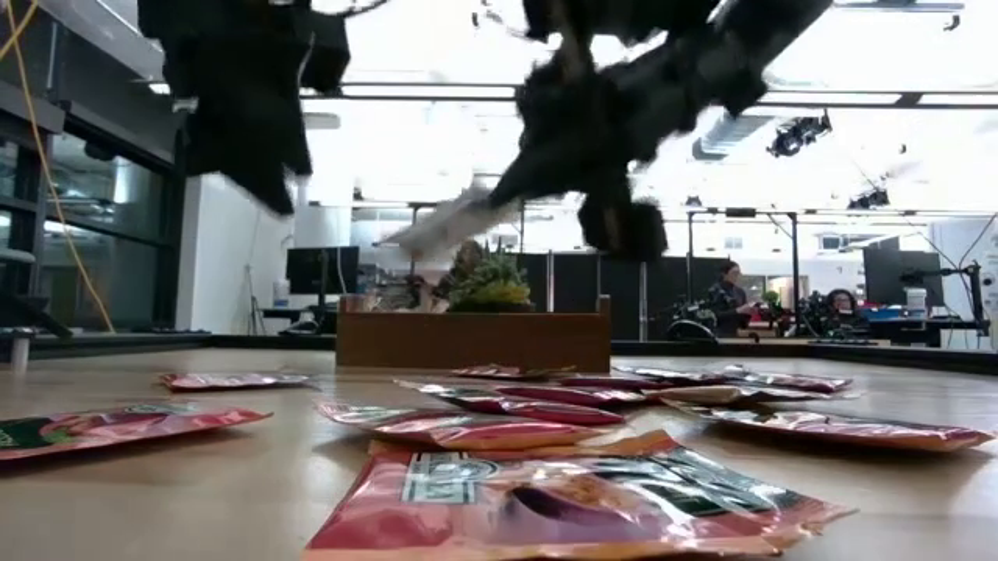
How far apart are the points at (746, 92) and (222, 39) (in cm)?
32.8
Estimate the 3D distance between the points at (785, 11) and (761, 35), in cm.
1.8
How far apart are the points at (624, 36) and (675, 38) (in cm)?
4.2
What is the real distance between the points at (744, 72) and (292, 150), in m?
0.30
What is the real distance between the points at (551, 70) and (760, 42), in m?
0.15
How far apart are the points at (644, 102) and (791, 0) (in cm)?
12.8
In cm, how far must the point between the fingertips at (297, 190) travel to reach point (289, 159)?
2.8
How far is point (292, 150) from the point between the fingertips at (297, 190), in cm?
3.0
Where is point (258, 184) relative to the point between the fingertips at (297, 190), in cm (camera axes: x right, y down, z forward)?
-2.9, -0.6, 1.3
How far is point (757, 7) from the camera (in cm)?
33.8
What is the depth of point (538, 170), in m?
0.29
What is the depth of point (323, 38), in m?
0.33
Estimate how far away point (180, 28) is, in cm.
27.5
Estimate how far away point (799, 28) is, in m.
0.34
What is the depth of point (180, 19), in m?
0.28
